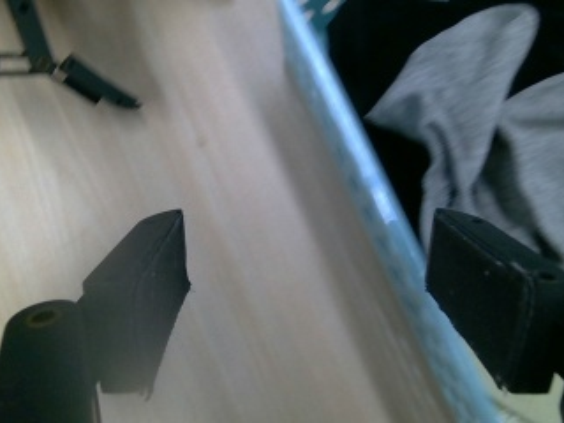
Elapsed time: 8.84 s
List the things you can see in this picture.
Grey and black cloth, light blue-edged container, wooden surface, black gripper fingers, black stand-like object
what depth is the grey garment at <517, 113> at
A rough figure will do. Tell me briefly.
Somewhere near 17 centimetres.
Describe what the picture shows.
A black gripper is positioned over a pale wooden surface and the light blue edge of a container holding grey and black fabric.
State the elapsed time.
The elapsed time is 8.84 s.
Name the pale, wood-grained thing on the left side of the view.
A wooden surface
